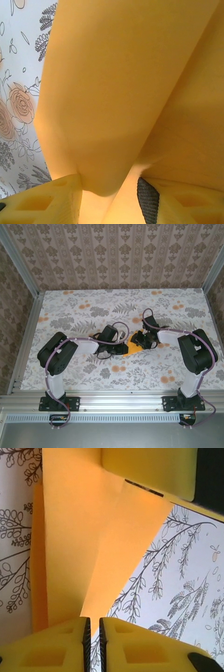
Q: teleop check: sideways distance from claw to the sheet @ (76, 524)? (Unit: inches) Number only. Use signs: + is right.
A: -0.3
